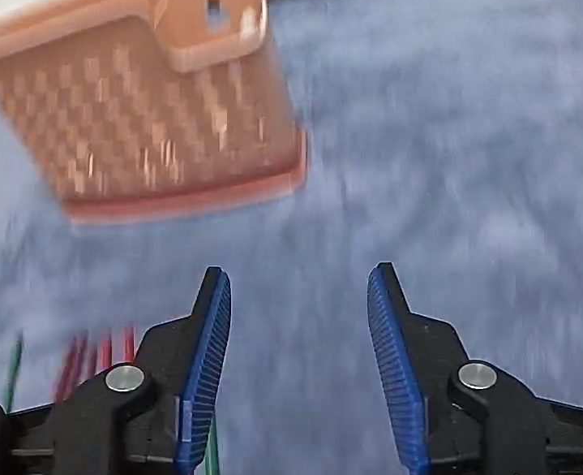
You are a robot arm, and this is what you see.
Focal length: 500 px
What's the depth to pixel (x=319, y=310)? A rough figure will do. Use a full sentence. The image puts pixel (x=319, y=310) at a depth of 25 cm.
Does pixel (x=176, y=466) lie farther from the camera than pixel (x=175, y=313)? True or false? False
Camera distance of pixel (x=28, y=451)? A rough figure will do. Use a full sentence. Seen from the camera, pixel (x=28, y=451) lies at a depth of 7 cm.
